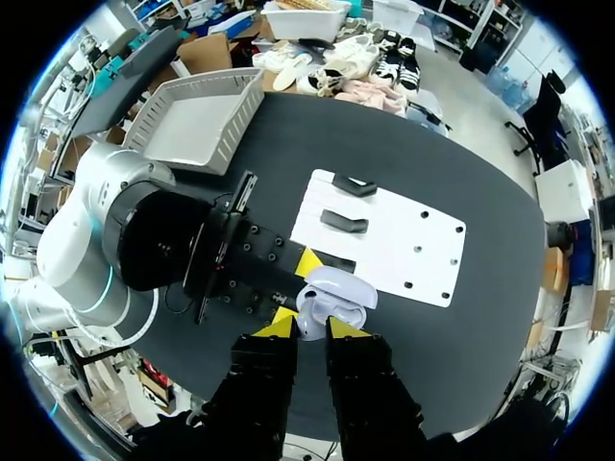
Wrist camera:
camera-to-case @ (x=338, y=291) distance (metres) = 0.121
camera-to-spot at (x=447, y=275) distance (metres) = 0.292
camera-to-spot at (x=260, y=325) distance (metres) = 0.309
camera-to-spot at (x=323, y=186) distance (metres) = 0.320
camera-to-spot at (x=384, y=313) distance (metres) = 0.300
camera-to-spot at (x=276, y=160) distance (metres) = 0.339
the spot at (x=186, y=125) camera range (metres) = 0.367
